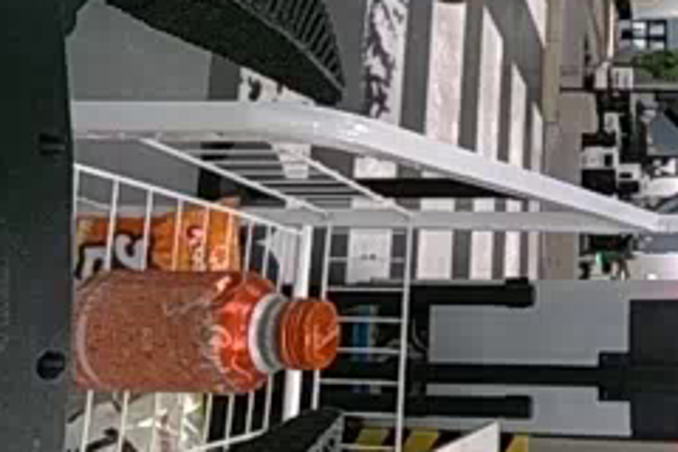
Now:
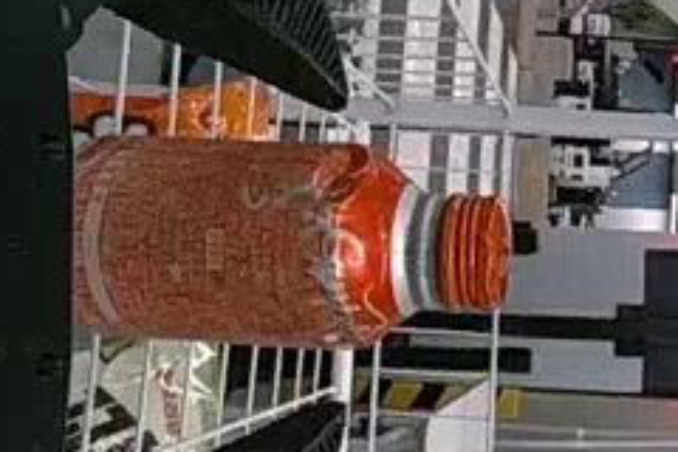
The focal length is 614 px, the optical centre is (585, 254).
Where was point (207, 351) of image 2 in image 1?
[192, 401]
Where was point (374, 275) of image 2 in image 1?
[237, 350]
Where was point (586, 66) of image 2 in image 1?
[612, 117]
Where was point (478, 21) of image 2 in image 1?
[500, 84]
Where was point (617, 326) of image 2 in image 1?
[600, 373]
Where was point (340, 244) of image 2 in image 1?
[215, 333]
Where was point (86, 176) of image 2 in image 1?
[81, 299]
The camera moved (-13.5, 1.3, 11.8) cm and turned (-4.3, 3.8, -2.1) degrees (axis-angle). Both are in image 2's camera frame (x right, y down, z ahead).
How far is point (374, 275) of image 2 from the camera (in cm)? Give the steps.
Match in image 1: (237, 350)
Lens distortion: small
Corrected for the turn = (237, 350) rotated by (4.3, -3.8, 2.1) degrees = (182, 292)
Parallax in x = 182 − 374 = -192 px
Pixels from centre = 182 − 585 = -403 px
Depth = (focal length × move right − pixels from centre × move ahead) ÷ parallax = (614 × (-13.5) − (-403) × 11.8) ÷ (-192) = (-8289 − (-4755.4)) ÷ (-192) = -3533.6 ÷ (-192) = 18.4 cm
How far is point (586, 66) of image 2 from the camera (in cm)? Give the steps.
Match in image 1: (612, 117)
Lens distortion: small
Corrected for the turn = (612, 117) rotated by (4.3, -3.8, 2.1) degrees = (577, 68)
Parallax in x = 577 − 586 = -9 px, too small to triangulate
Depth ≈ 863.2 cm
